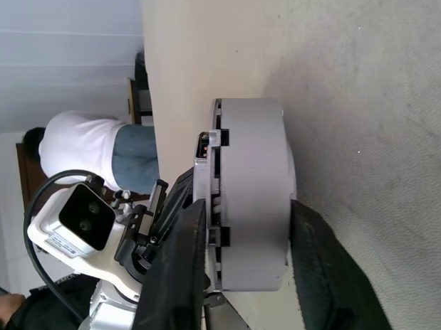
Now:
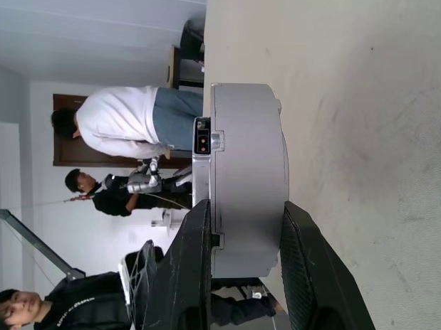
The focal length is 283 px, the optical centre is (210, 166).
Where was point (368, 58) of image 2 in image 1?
[252, 84]
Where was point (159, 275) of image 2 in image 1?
on the gripper
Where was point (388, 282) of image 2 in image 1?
hidden
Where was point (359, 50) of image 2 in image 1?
[245, 77]
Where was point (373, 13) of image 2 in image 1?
[248, 45]
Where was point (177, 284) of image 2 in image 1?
on the gripper
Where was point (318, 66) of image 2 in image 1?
[224, 93]
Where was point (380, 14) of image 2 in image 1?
[252, 46]
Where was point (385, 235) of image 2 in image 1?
hidden
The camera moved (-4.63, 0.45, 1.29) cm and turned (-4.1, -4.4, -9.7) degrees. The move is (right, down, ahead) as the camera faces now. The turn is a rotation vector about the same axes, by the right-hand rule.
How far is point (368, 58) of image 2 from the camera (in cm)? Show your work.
Same point in image 1: (252, 84)
Lens distortion: small
Without the rotation = (252, 84) rotated by (4.1, 4.4, 9.7) degrees = (291, 71)
Shift in x = 291 − 368 = -77 px
Pixels from centre = 291 − 210 = 81 px
Depth = (focal length × move right − pixels from centre × move ahead) / shift = (283 × (-4.63) − 81 × 1.29) / (-77) = (-1310.29 − 104.49) / (-77) = -1414.78 / (-77) = 18.4 cm
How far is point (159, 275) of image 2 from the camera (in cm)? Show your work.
Same point in image 1: it moves with the camera, so can't triangulate
Depth by eye ≈ 6.7 cm
